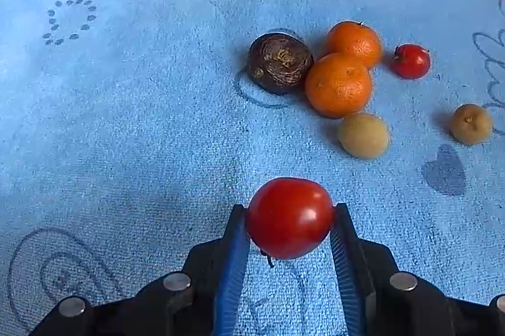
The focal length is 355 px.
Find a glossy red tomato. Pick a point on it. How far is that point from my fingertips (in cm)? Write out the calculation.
Where the fingertips would meet: at (289, 216), depth ≈ 13.1 cm
Glossy red tomato: at (290, 218), depth ≈ 10.6 cm
Ahead = object depth - fingertip depth = 10.6 - 13.1 = -2.5 cm
Right of the fingertips ≈ 0.1 cm
Down from the fingertips ≈ -0.6 cm
Total distance = √(ahead² + right² + down²) = √((-2.5)² + 0.1² + (-0.6)²) = 2.6 cm
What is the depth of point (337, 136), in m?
0.21
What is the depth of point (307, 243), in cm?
11.0
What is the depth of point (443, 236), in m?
0.17
